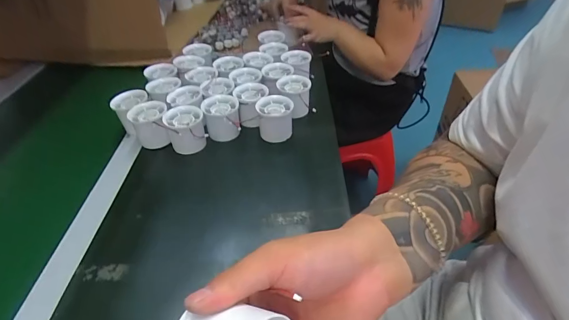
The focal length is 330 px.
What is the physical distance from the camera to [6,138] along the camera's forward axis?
161.8 centimetres

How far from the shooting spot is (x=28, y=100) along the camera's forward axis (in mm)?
702

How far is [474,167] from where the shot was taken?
0.324m

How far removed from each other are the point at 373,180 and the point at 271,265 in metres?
1.283

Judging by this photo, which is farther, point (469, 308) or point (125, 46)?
point (125, 46)

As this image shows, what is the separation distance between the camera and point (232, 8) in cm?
95.3

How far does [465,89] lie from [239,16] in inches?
32.26

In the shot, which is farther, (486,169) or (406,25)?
(406,25)

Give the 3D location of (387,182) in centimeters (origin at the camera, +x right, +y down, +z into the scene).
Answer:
(34.6, 7.4, 112.2)

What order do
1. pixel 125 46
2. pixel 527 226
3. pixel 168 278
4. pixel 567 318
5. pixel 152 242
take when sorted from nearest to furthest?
pixel 567 318 → pixel 527 226 → pixel 168 278 → pixel 152 242 → pixel 125 46

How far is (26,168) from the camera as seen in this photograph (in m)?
1.096

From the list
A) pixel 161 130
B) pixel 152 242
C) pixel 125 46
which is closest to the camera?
pixel 152 242

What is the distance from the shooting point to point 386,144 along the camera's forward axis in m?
1.017

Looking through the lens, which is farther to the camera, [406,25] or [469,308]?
[406,25]

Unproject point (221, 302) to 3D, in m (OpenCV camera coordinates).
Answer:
(-0.036, 0.082, 0.191)

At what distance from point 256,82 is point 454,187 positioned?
1.208ft

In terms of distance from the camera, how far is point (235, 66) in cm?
61.8

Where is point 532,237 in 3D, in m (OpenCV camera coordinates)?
(0.182, 0.057, 0.246)

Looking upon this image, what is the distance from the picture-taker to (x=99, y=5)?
0.636 m

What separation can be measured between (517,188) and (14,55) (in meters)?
0.990

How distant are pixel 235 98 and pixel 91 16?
0.385m

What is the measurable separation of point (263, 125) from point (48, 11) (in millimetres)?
535

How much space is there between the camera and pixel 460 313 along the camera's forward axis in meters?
0.350
